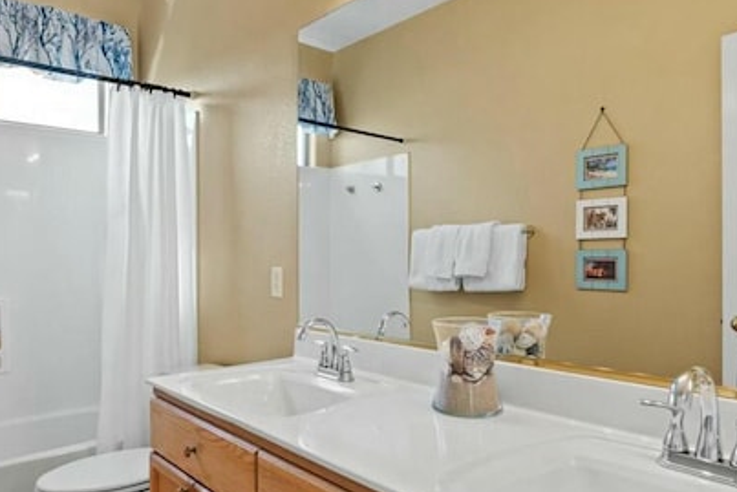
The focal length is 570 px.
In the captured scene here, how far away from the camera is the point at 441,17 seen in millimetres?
1598

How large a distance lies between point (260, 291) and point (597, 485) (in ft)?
5.33

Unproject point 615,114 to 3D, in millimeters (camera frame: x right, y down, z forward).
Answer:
(513, -273, 1210)

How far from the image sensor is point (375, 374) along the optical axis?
175 centimetres

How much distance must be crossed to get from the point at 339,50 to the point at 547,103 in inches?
33.7

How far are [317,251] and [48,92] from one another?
219cm

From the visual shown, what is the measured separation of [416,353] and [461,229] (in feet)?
1.28

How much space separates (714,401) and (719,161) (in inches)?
17.3

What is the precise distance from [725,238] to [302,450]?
2.89ft

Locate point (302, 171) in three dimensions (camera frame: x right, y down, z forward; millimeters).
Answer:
(-243, -273, 2095)

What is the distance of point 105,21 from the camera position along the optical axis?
327cm

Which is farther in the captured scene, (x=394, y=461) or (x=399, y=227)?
(x=399, y=227)

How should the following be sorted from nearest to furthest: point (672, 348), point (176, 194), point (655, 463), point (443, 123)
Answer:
point (655, 463), point (672, 348), point (443, 123), point (176, 194)

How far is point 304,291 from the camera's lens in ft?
6.90

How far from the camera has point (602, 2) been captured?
1240 millimetres

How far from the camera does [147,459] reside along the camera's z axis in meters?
2.21

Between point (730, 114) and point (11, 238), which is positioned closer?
point (730, 114)

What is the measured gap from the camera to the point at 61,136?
309 centimetres

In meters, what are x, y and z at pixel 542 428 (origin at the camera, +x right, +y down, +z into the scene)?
(0.36, 0.38, 1.17)

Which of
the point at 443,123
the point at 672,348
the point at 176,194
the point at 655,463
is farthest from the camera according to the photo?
the point at 176,194

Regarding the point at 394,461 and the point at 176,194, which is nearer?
the point at 394,461

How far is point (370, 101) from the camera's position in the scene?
1.78m

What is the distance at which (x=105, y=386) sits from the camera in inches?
97.1
